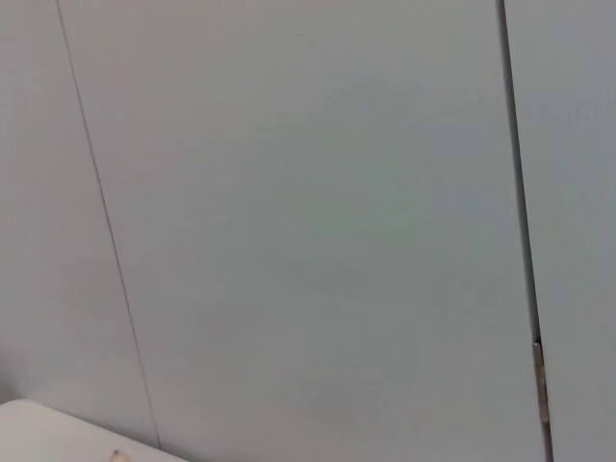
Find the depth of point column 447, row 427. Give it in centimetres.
38.8 centimetres.
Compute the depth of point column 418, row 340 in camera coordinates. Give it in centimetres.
38.6 centimetres.
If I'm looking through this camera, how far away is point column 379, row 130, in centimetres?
36.0 centimetres.
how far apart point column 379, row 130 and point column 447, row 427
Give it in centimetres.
20.0 centimetres.
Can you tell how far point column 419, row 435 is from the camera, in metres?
0.406 metres.
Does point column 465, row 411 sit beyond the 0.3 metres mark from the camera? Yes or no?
Yes.
